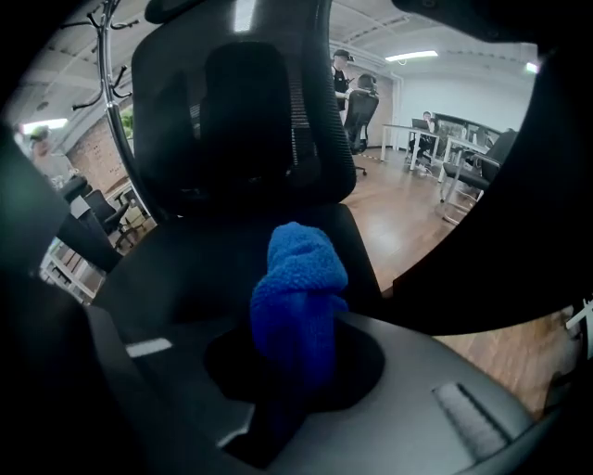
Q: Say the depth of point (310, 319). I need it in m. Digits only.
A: 0.067
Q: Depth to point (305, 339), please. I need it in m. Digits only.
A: 0.062
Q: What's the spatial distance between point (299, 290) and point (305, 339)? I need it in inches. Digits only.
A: 1.0
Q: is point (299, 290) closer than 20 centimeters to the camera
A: yes
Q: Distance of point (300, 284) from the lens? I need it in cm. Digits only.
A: 7.0
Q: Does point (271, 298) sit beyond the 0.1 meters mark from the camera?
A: no
